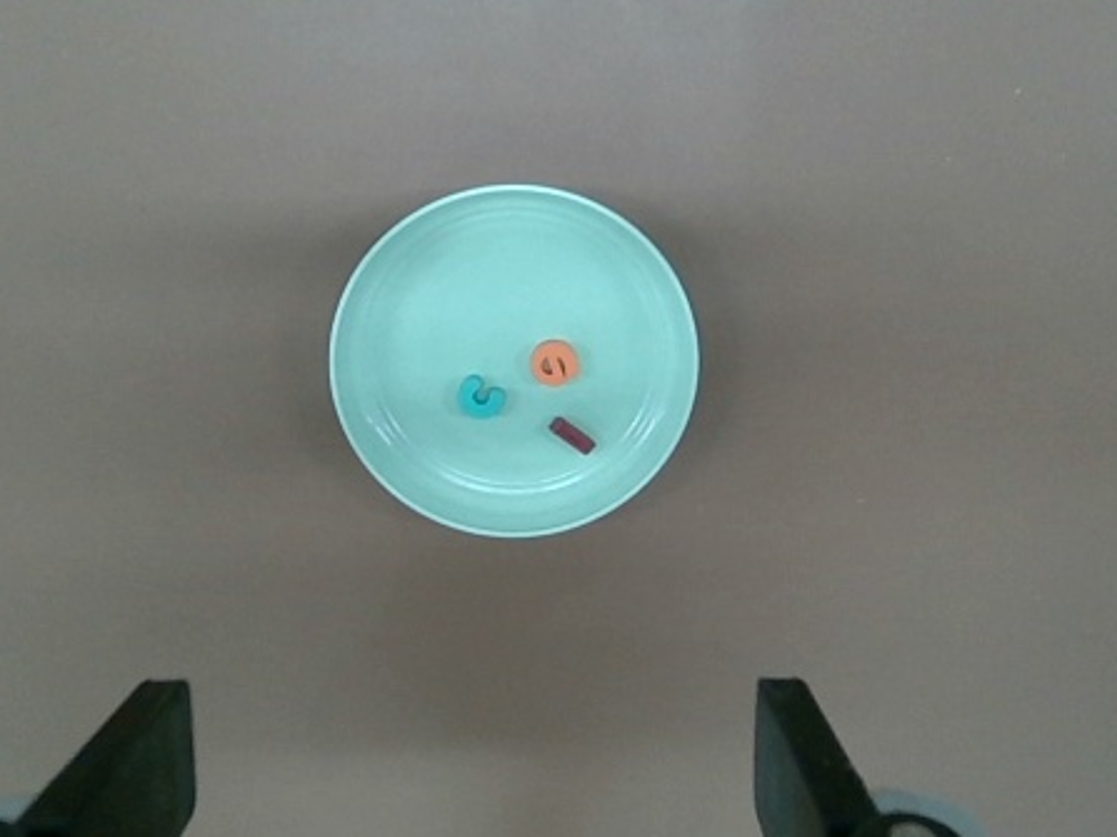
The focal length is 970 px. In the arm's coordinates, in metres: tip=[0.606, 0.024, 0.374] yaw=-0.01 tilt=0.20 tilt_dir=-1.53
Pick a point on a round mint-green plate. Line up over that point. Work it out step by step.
Round mint-green plate: pixel (493, 273)
Going straight down, the gripper lands at: (508, 250)
Error right in the picture: about -0.009 m
Error up in the picture: about -0.012 m
Picture right, in the arm's axes = (cos(yaw), sin(yaw)) = (cos(-0.01), sin(-0.01)) = (1.000, -0.010)
Picture up, in the arm's axes = (-sin(yaw), cos(yaw)) = (0.010, 1.000)
Move = error right * picture right + error up * picture up = -0.009 * (1.000, -0.010) + (-0.012) * (0.010, 1.000) = (-0.009, -0.012) m
Target = tip + move = (0.606, 0.024) + (-0.009, -0.012) = (0.597, 0.012) m
Distance to move = sqrt((-0.009)^2 + (-0.012)^2) = 0.015 m
Already lined up (within 0.02 m)? 0.015 < 0.02, so yes
